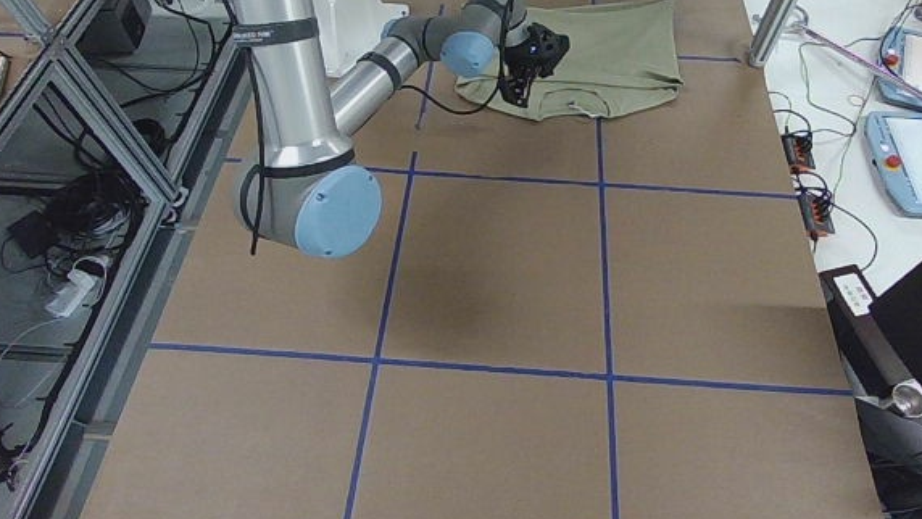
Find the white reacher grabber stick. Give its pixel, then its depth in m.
(884, 74), 1.526 m
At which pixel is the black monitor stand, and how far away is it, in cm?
(919, 476), 97.3 cm
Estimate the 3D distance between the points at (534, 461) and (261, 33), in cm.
73.0
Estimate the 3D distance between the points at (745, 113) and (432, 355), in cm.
88.1
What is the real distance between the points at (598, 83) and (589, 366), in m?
0.680
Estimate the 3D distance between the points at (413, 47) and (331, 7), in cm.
43.8
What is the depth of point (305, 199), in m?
0.687
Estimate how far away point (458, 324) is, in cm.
105.9
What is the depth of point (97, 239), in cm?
196.2
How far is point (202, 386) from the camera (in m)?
0.997
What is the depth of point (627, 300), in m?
1.087
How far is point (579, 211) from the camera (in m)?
1.197
